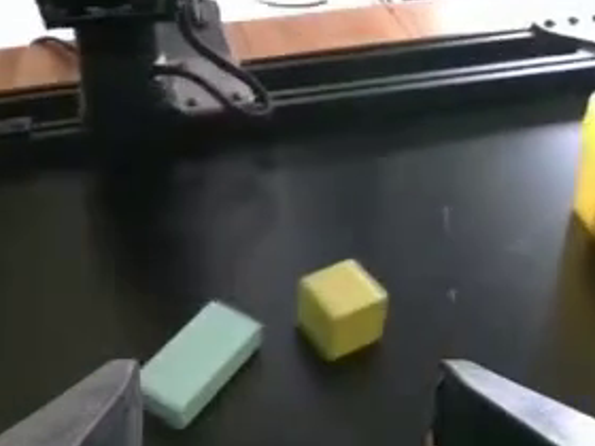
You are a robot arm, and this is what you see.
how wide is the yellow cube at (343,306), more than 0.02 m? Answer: Yes.
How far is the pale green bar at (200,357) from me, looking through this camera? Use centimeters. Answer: I'd say 31.6 cm.
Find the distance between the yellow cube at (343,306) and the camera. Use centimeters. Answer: It's about 31.4 cm away.
